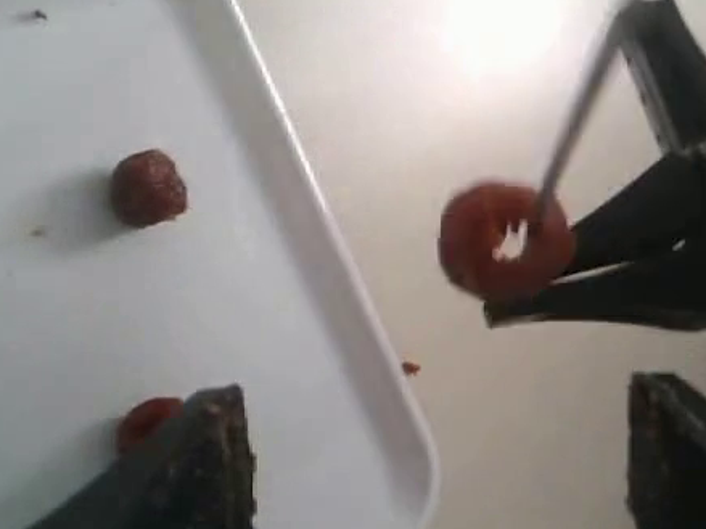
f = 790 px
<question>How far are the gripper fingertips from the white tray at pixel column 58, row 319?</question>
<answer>16.7 cm.</answer>
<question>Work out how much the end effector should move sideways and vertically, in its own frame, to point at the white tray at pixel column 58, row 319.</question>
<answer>11.3 cm to the left / 4.0 cm down.</answer>
